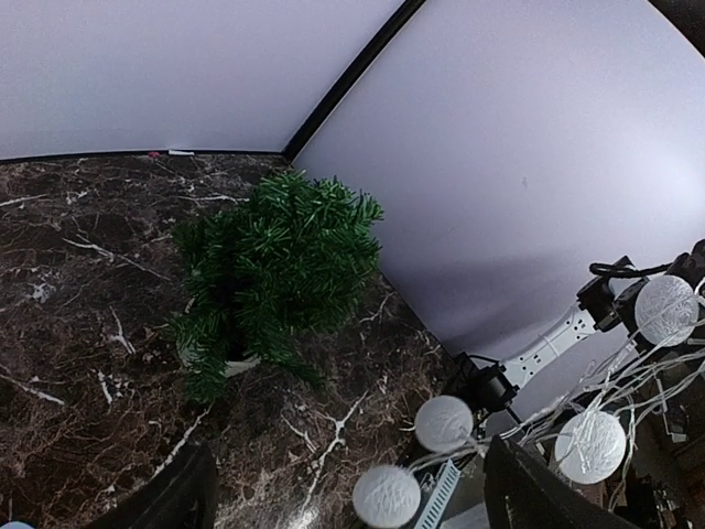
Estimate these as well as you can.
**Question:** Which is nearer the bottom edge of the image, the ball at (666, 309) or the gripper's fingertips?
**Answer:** The gripper's fingertips

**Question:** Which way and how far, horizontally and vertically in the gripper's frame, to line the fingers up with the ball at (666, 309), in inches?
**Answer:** Right: 10.2in, then down: 1.5in

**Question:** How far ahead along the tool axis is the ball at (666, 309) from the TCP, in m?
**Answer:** 0.132m

